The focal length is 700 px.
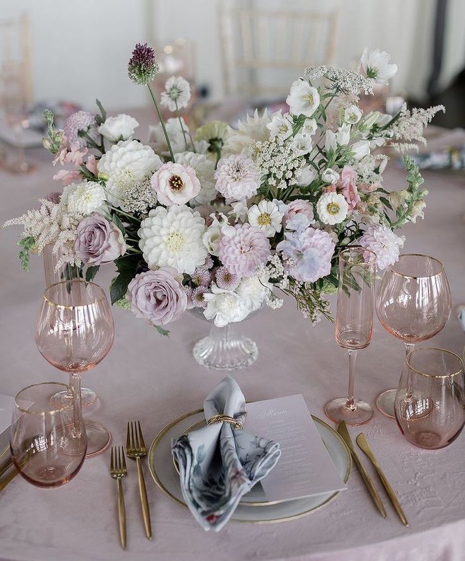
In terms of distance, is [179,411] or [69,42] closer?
[179,411]

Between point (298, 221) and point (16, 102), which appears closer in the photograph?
point (298, 221)

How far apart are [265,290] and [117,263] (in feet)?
0.79

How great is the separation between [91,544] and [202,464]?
17 cm

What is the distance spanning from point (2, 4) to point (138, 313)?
3.65 metres

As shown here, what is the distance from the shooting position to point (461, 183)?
2037 mm

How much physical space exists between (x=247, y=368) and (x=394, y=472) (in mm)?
353

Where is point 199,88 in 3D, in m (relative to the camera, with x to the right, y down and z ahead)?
(-0.19, -1.07, 3.89)

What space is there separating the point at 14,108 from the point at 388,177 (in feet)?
3.91

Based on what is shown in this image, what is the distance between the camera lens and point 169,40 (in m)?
4.63

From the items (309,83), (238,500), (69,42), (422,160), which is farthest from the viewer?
(69,42)

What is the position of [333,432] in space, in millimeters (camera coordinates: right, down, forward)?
(152, 228, 1048)

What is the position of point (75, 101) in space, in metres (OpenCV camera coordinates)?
(-1.01, -1.15, 4.48)

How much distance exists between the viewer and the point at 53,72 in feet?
14.4

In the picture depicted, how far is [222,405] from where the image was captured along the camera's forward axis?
1057 millimetres

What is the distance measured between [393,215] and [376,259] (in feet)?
2.77

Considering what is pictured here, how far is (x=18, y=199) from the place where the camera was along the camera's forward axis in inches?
76.9

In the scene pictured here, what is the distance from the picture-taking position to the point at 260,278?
106cm

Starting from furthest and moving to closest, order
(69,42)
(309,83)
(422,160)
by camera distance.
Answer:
1. (69,42)
2. (422,160)
3. (309,83)

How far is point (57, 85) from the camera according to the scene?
14.6 feet

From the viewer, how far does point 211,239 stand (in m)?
1.05

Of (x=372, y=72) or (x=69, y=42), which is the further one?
(x=69, y=42)

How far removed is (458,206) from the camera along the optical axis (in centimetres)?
190
